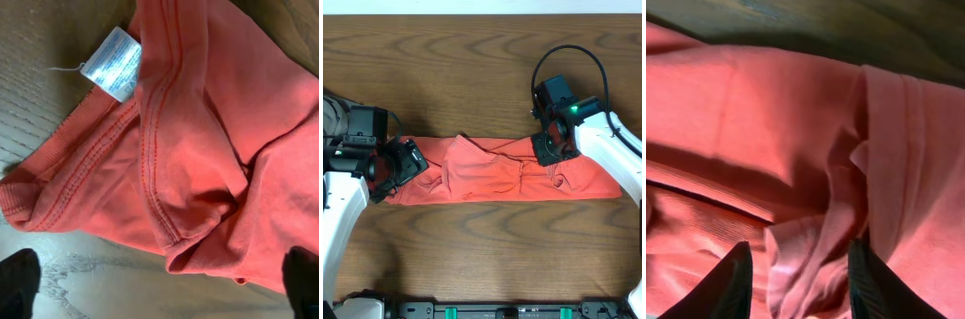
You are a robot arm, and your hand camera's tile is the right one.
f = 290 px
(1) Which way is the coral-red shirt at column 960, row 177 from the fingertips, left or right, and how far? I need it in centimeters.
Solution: Right by 7 centimeters.
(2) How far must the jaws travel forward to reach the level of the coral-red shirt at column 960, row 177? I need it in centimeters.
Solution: About 4 centimeters.
